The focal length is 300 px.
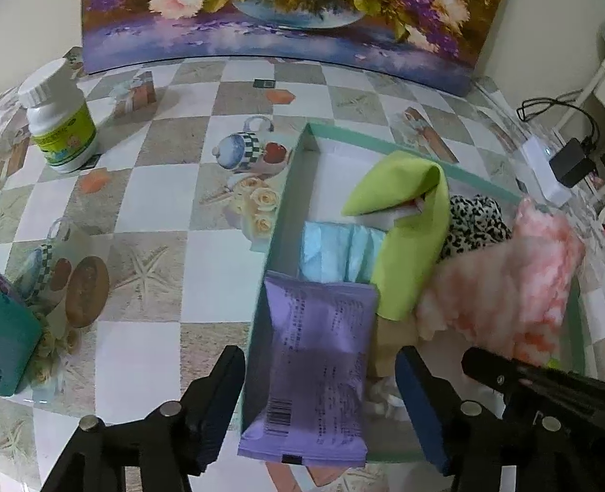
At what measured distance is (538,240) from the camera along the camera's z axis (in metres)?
0.159

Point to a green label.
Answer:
(61,124)

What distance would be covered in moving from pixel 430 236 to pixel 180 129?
0.237 meters

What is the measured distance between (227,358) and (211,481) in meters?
0.102

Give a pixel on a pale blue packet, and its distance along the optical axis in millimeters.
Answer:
(343,253), 179 millimeters

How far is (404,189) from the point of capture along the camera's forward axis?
181mm

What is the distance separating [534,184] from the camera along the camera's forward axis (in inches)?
12.55

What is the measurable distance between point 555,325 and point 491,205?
110mm

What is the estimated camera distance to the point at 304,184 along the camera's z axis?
230 mm

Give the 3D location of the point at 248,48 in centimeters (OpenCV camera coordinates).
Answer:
(-7.6, -26.9, 33.1)

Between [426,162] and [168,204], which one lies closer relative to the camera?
[426,162]

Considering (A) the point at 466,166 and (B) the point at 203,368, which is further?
(A) the point at 466,166

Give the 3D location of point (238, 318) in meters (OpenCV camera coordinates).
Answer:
(-0.040, 0.045, 0.177)

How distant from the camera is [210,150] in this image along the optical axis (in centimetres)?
24.1

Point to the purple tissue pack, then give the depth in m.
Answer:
[315,369], 0.131 m

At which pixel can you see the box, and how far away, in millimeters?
[300,148], 228 millimeters

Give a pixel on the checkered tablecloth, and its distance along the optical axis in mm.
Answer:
(152, 215), 203 mm

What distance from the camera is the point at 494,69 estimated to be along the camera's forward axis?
0.414 m

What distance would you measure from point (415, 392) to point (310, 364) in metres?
0.058

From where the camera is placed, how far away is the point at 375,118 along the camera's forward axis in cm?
29.7

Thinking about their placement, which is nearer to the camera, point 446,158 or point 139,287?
point 139,287

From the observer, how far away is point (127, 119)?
0.252 metres
